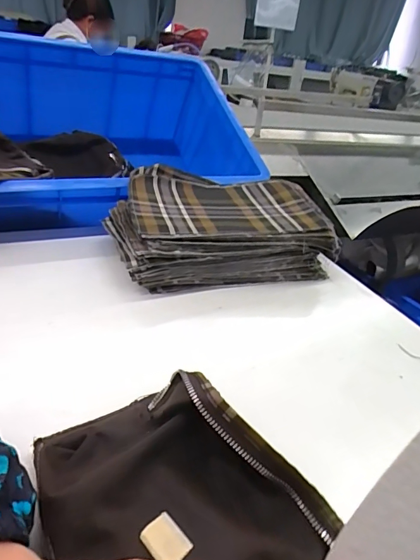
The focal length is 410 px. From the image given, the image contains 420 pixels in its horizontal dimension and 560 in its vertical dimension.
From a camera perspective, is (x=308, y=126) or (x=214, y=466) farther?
(x=308, y=126)

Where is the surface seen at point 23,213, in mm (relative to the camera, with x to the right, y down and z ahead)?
(-252, -89, 551)

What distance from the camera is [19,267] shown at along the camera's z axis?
48.7 centimetres

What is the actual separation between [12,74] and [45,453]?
66.9cm

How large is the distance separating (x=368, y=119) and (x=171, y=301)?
1042 mm

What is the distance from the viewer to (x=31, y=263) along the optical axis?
0.496 meters

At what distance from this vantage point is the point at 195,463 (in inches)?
10.41

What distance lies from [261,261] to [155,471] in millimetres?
327

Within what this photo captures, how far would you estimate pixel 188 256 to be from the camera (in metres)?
0.475

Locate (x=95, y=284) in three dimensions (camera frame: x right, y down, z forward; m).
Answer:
(-0.134, 0.006, 0.474)

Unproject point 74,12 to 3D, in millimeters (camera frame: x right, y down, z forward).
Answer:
(-692, -1362, 2073)

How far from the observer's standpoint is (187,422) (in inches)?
11.05

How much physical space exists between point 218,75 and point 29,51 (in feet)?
4.836

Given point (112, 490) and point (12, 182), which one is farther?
point (12, 182)

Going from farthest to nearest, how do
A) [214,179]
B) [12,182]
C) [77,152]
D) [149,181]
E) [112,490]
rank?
[77,152] > [214,179] > [149,181] > [12,182] > [112,490]

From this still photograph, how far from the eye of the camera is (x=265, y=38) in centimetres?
191.9

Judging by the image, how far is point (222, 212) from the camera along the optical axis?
54.5 cm

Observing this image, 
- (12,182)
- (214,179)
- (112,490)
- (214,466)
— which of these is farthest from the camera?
(214,179)

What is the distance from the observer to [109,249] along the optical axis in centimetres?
54.4

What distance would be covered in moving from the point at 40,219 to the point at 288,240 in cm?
34.4

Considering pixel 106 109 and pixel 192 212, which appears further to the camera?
pixel 106 109

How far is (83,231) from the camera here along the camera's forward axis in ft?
1.909

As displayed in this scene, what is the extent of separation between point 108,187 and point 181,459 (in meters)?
0.408
